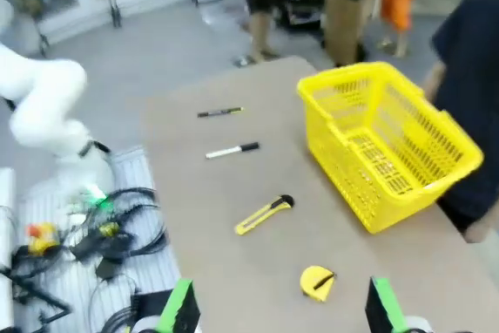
| the tape measure est. width | 2.4 inches |
